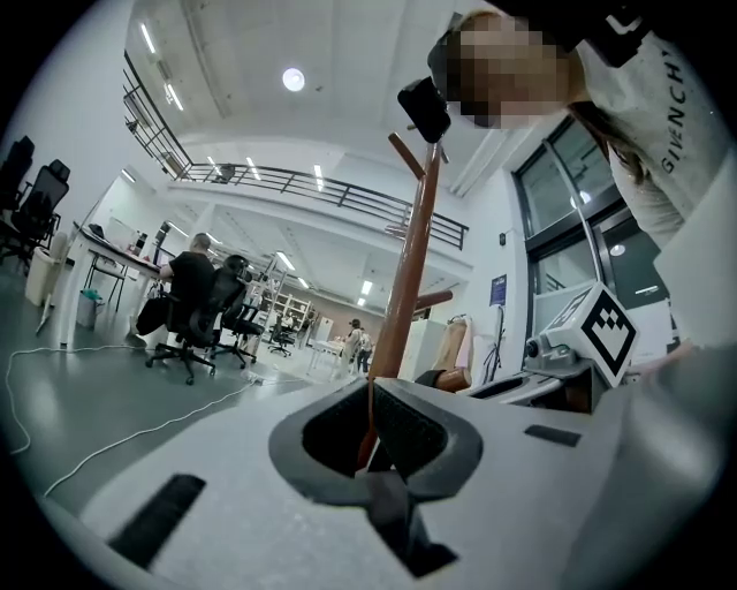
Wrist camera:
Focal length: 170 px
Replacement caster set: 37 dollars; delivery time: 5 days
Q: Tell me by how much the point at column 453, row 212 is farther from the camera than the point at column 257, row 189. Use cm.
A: 67
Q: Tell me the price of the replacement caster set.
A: The replacement caster set costs 37 dollars.
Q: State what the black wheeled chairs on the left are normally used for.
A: Sitting at a desk
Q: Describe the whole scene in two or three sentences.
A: A fisheye view shows a bright, high-ceilinged workspace with a grey floor, desks, office chairs and a railed upper level. In the foreground, a brown stand with short pegs rises behind a dark gripper-like part on a pale surface. A person in a white top leans in at the upper right, and other people are in the background.
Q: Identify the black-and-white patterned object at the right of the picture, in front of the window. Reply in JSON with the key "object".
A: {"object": "cube with printed fiducial markers"}
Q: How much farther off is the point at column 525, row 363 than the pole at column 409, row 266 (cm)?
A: 135
